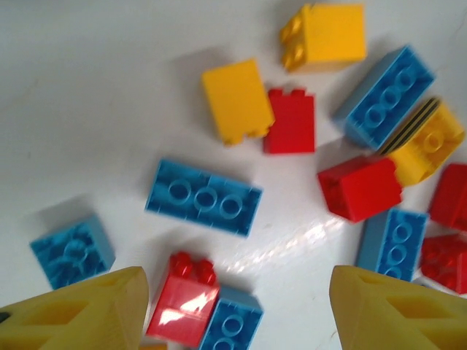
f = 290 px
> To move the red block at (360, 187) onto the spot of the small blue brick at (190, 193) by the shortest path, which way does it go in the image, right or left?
Left
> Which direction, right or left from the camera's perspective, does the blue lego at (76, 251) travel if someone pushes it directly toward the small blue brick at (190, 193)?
Right
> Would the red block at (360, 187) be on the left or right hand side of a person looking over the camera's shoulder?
Right
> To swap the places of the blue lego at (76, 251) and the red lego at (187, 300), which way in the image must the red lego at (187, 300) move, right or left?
Left
